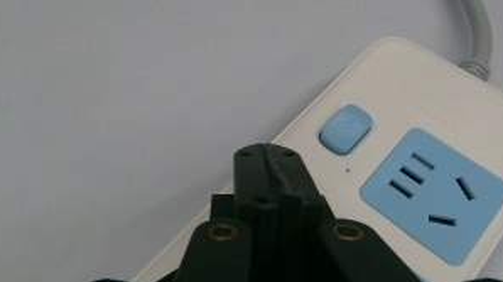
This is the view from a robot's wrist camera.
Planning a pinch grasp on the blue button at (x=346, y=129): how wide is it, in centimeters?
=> roughly 1.1 cm
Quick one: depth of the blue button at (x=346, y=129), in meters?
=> Approximately 0.119 m.
